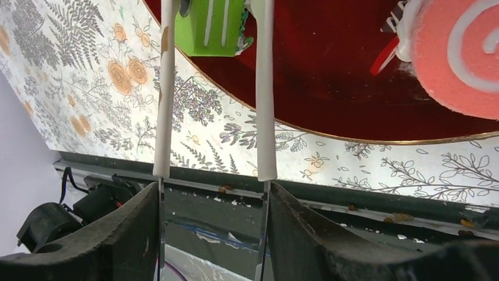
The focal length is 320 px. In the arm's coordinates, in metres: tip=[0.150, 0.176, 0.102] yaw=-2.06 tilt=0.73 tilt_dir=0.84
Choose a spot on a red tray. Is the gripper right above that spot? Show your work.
Red tray: at (339, 102)
Spot straight below the gripper: (294, 118)
Gap right in the image ≈ 0.018 m
Gap up in the image ≈ 0.009 m
Image right, in the arm's axes = (cos(yaw), sin(yaw)) = (cos(-2.06), sin(-2.06)) = (-0.470, -0.883)
Image up, in the arm's axes = (-sin(yaw), cos(yaw)) = (0.883, -0.470)
Move = gap right × image right + gap up × image up = 0.018 × (-0.470, -0.883) + 0.009 × (0.883, -0.470) = (-0.001, -0.020) m
New position = tip + move = (0.150, 0.176) + (-0.001, -0.020) = (0.149, 0.156) m
Length of the move = √((-0.001)² + (-0.020)²) = 0.02002 m
Lined up (within 0.02 m)? 0.02002 ≥ 0.02, so no
